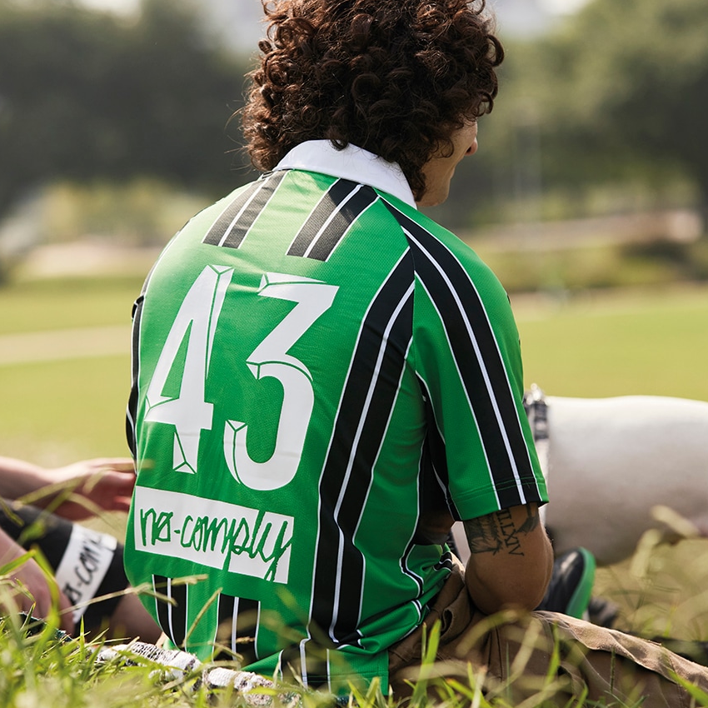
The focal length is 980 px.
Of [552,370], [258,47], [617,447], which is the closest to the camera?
[258,47]

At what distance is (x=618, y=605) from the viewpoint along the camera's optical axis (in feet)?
8.97

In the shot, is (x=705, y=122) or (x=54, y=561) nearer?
(x=54, y=561)

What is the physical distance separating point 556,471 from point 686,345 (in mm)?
13116

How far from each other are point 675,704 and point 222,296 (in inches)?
40.3

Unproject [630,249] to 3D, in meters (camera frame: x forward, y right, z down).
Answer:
(36.62, 10.37, -3.91)

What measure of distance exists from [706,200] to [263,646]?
41316 millimetres

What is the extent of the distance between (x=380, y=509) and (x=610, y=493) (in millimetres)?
1498

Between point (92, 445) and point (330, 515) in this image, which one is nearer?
point (330, 515)

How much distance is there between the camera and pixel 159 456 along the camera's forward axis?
5.33 feet

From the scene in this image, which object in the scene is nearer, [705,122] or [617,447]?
[617,447]

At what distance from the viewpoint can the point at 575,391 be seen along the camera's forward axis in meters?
10.6

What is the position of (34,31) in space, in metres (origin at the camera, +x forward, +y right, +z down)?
(42.28, -13.65, -13.80)

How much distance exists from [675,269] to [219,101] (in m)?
20.3

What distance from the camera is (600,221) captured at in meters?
56.1

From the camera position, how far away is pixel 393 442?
155 centimetres

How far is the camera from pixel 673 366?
12.6 meters

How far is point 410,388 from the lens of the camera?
1.54m

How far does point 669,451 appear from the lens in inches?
111

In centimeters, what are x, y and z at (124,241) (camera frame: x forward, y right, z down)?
(5546, -1288, -629)

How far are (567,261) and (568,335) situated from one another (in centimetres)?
1895

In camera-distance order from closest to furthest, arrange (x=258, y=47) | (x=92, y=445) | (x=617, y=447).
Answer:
(x=258, y=47)
(x=617, y=447)
(x=92, y=445)

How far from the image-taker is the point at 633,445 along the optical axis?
9.37ft
